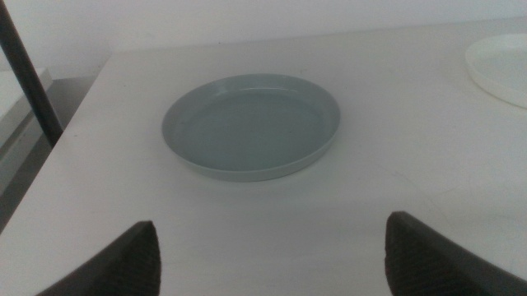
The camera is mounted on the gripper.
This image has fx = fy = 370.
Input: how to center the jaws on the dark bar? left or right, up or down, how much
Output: Left 0.240 m, up 0.002 m.
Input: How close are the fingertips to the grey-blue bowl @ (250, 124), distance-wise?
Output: 0.296 m.
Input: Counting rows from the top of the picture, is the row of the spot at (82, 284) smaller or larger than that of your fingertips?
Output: Larger.
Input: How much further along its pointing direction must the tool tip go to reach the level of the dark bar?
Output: 0.280 m.
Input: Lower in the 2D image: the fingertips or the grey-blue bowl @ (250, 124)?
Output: The fingertips.
